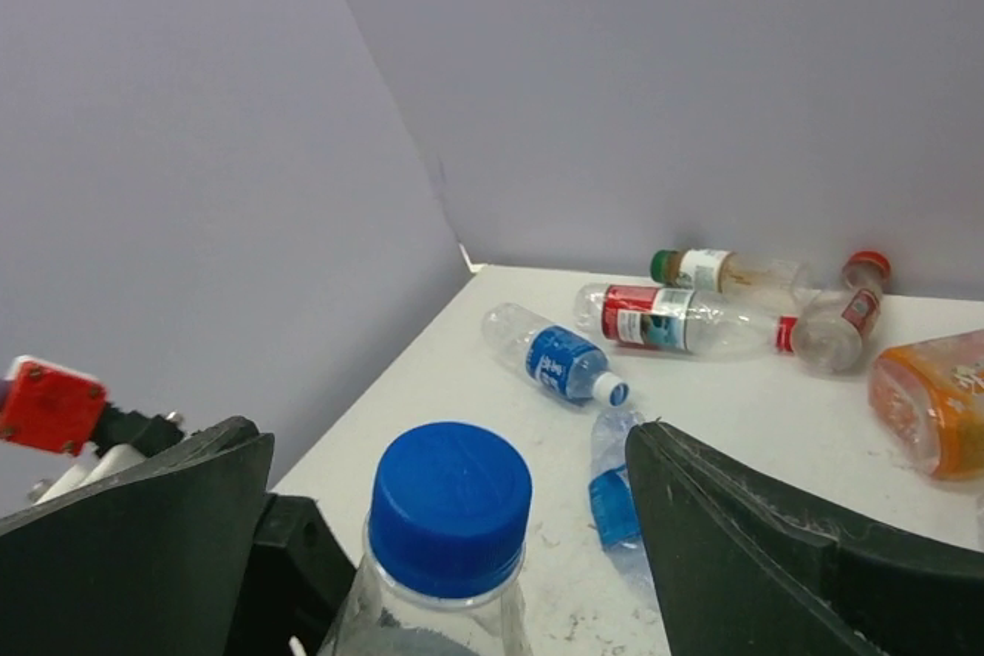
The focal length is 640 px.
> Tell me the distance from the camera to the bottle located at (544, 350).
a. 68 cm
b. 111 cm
a. 68 cm
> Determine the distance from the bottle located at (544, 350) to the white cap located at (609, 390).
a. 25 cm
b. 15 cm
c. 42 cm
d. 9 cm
d. 9 cm
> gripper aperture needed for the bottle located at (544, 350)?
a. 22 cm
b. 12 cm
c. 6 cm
c. 6 cm
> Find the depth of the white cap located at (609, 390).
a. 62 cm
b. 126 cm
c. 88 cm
a. 62 cm
